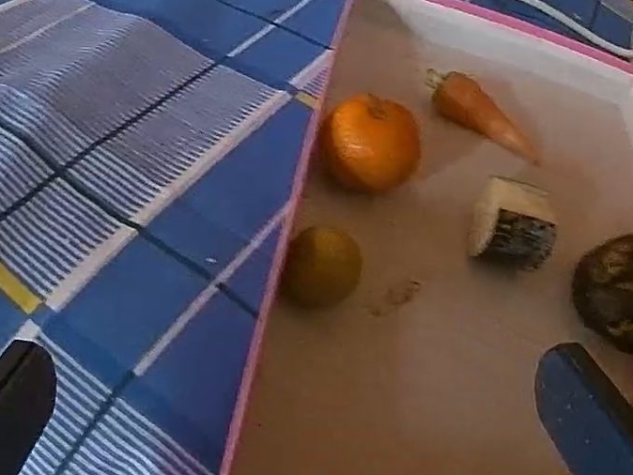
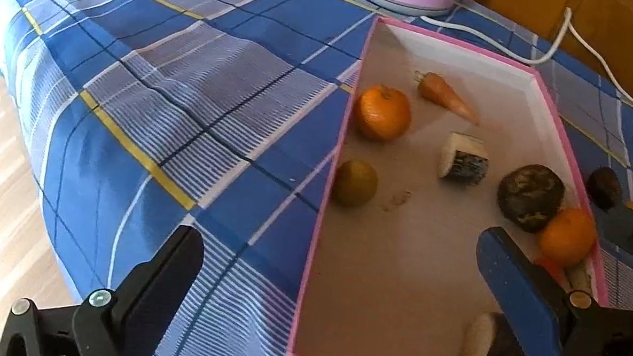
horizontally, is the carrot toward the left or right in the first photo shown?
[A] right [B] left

[A] right

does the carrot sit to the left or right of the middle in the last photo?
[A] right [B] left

[A] right

